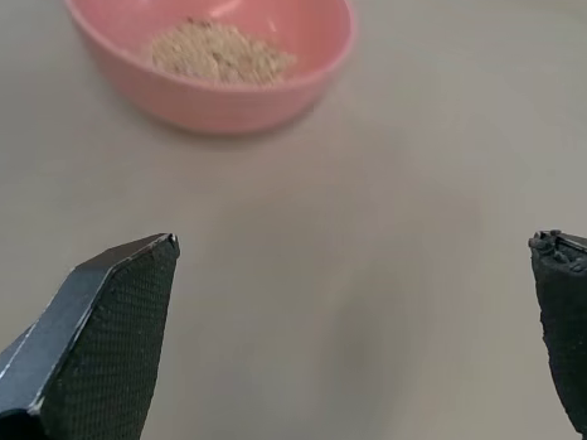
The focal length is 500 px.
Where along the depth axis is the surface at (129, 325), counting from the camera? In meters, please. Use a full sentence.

The surface at (129, 325) is at a depth of 0.076 m.

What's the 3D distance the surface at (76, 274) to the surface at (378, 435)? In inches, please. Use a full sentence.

Going straight from the surface at (76, 274) to the surface at (378, 435) covers 5.2 in.

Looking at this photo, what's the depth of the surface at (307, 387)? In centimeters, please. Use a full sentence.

The surface at (307, 387) sits 17.6 cm from the camera.

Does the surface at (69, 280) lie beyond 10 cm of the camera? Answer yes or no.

no

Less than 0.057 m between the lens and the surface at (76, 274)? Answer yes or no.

no

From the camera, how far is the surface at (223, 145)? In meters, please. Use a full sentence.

The surface at (223, 145) has a depth from the camera of 0.251 m.

